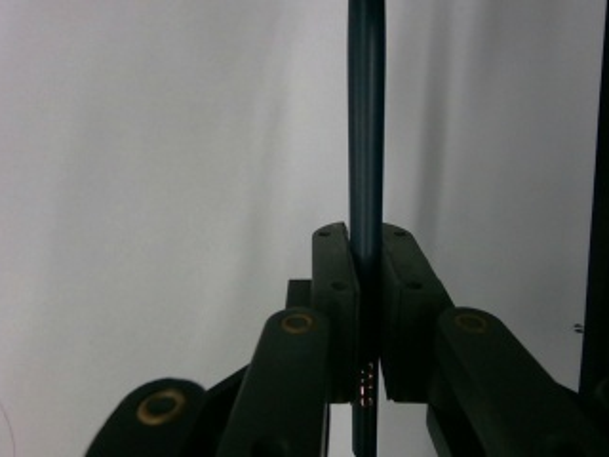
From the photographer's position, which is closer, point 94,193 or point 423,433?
point 423,433

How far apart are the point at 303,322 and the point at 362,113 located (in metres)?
0.04

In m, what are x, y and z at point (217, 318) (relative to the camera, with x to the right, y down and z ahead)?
(-0.033, 0.035, 0.160)

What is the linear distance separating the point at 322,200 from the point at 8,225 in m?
0.13

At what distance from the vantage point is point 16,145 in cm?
18.8

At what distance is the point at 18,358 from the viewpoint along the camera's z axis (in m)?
0.17

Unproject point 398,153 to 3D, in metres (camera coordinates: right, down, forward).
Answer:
(0.037, -0.030, 0.162)

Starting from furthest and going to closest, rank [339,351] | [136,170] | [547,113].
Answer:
[136,170] > [547,113] > [339,351]

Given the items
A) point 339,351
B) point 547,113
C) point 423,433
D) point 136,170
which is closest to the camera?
point 339,351

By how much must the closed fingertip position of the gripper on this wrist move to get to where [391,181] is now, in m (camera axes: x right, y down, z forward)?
(0.018, -0.026, 0.047)

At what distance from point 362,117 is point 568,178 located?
114 millimetres

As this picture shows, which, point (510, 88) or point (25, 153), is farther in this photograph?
point (25, 153)

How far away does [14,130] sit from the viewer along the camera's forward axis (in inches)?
7.46

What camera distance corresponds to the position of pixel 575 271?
0.14 m

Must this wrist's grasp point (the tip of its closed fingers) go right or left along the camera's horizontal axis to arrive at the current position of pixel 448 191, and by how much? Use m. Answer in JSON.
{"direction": "right", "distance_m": 0.040}

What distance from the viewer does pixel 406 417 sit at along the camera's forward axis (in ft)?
0.45

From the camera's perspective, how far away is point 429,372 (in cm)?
7.7

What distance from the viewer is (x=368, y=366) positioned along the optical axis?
0.293 ft

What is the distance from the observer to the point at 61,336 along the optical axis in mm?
168

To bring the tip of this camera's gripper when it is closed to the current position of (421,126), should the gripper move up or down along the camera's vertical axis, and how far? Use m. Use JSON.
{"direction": "up", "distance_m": 0.048}

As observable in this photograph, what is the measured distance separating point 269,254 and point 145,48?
110 millimetres

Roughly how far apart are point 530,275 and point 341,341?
4.03 inches

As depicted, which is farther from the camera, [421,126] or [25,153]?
[25,153]

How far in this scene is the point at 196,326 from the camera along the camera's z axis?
0.528 feet

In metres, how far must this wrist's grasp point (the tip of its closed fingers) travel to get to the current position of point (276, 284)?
0.06

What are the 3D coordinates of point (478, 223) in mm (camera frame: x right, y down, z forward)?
(66, -2, 152)

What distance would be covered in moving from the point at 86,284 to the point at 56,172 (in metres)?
0.05
